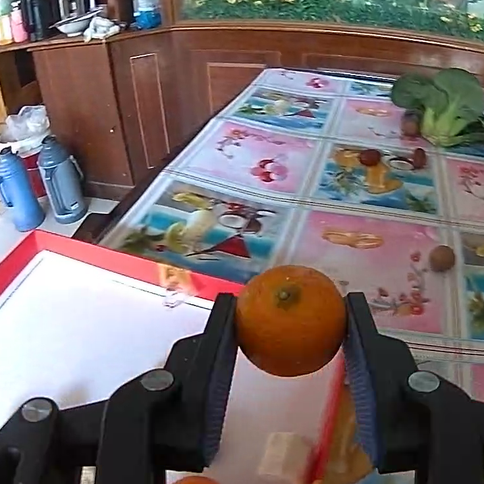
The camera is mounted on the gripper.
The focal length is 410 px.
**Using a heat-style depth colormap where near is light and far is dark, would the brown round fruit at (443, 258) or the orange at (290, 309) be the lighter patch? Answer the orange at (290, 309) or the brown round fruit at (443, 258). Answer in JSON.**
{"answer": "the orange"}

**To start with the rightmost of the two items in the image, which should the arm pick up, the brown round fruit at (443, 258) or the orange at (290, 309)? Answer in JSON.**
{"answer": "the brown round fruit"}

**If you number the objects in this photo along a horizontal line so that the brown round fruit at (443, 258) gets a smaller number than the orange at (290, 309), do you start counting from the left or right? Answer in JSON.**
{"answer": "right"}

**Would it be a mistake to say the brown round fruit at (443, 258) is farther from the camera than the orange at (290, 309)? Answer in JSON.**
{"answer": "no"}

